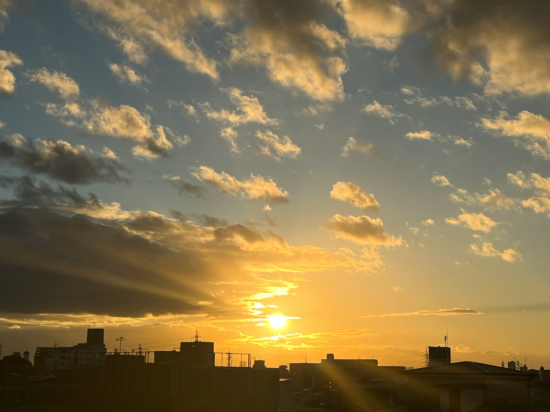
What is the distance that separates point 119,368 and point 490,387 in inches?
1911

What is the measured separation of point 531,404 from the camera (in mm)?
73312

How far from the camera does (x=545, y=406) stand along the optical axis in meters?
65.8

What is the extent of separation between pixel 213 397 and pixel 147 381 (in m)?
8.82

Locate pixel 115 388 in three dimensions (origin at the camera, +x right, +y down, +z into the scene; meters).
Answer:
(-21.55, 24.66, 77.06)

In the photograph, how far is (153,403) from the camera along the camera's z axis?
239 feet

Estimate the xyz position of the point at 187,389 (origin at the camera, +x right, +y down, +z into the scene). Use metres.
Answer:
(-11.30, 23.63, 73.44)

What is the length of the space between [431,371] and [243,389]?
25722mm

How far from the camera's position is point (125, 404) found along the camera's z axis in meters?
75.1

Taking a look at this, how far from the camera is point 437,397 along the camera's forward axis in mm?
76000

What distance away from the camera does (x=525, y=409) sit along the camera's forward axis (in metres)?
66.3

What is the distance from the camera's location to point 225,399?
250ft

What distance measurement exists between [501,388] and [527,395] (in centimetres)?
402

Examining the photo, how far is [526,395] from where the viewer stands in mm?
73625

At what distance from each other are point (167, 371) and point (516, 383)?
44969 millimetres

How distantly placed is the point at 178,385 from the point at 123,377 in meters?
8.50

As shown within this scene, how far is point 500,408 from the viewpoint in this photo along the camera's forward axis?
69.4m

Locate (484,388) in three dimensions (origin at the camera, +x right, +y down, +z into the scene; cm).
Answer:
(2646, 2314, 7212)
